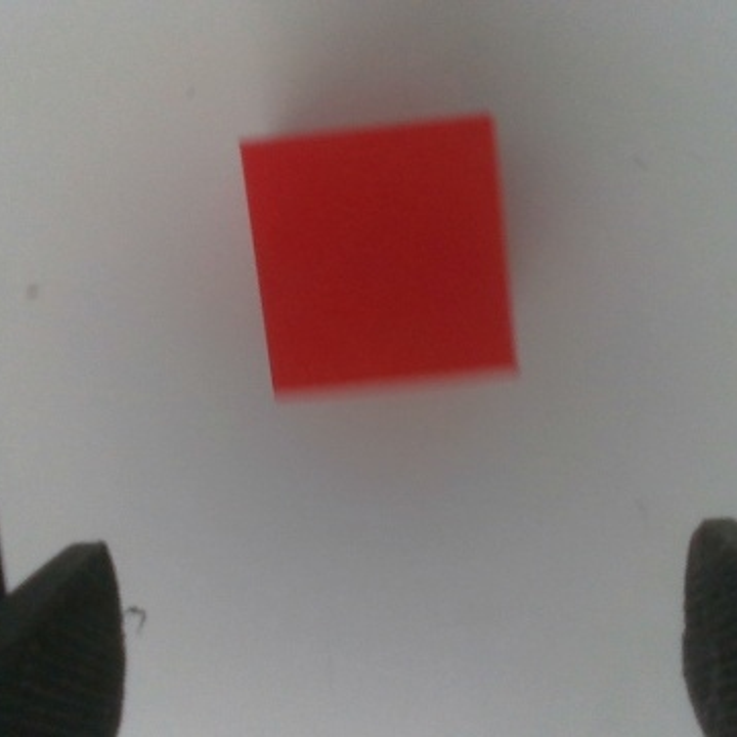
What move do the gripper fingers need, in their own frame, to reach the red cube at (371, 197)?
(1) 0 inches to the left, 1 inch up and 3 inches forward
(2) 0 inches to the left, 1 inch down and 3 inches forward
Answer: 1
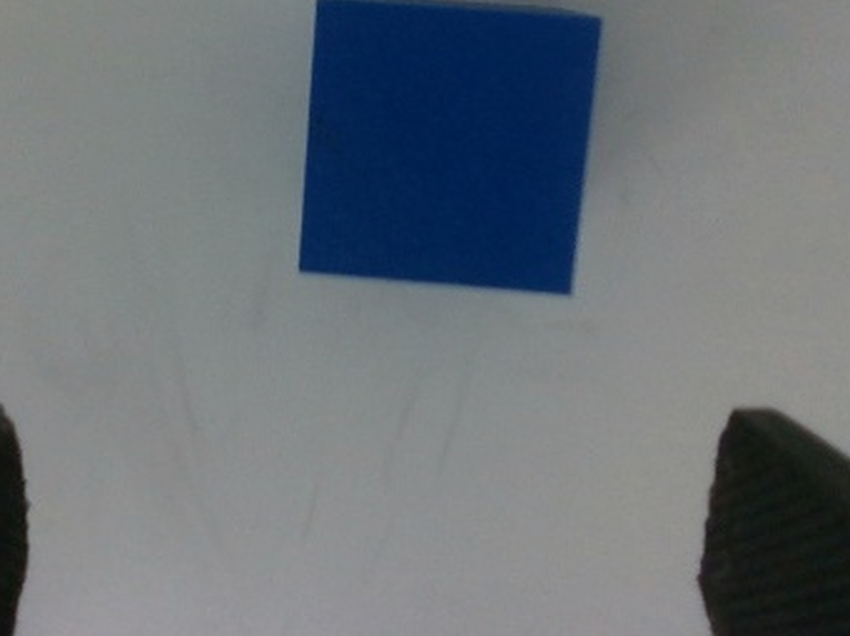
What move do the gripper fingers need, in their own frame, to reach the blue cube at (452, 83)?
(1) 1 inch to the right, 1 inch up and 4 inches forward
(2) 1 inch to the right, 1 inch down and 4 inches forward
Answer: 1
